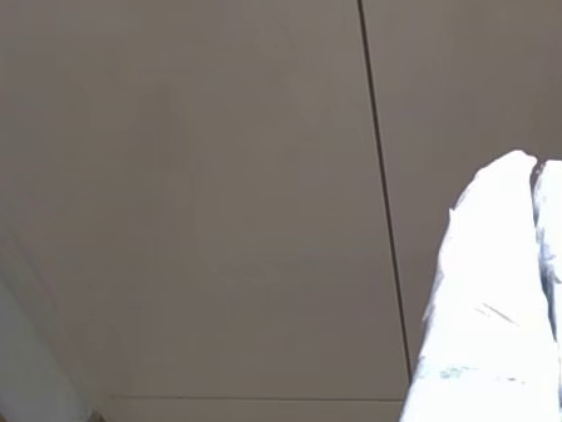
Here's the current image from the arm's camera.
Less than 30 cm between the lens and pixel (393, 99)? Write 1 for yes and 0 for no. Answer: 0
Is it the case that pixel (423, 243) is closer to the camera than pixel (84, 359)? Write 1 for yes and 0 for no. Answer: 1
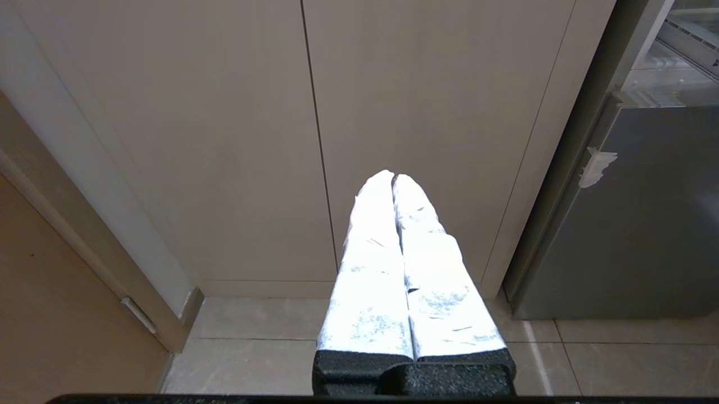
Less than 200 cm between the lens and pixel (676, 274)? Write 1 for yes and 0 for no. Answer: 1
Is it the case that pixel (215, 338) is closer to the camera than pixel (244, 202)? Write 1 for yes and 0 for no. Answer: 0
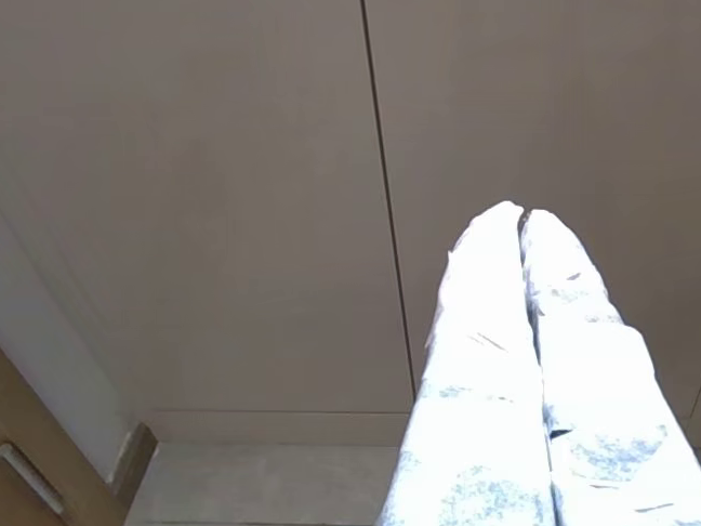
Less than 74 cm between the lens and pixel (227, 355)? Write 1 for yes and 0 for no. Answer: 0
Is it the case that pixel (281, 303) is closer to the camera than pixel (175, 90)? Write 1 for yes and 0 for no. Answer: 0
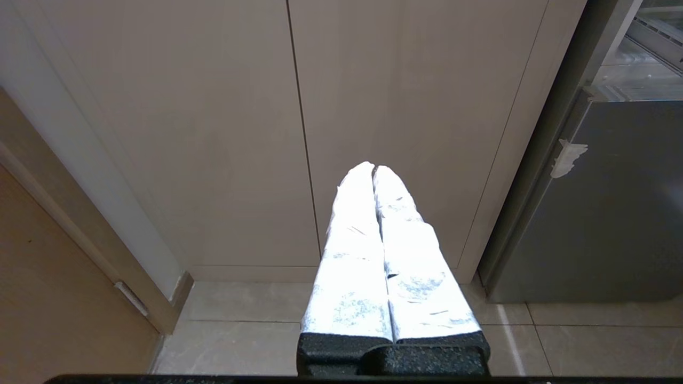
Less than 200 cm between the lens and pixel (147, 281)? Write 1 for yes and 0 for no. Answer: 1
Is it the case that pixel (134, 64) is closer to the camera than pixel (232, 334)? Write 1 for yes and 0 for no. Answer: 1
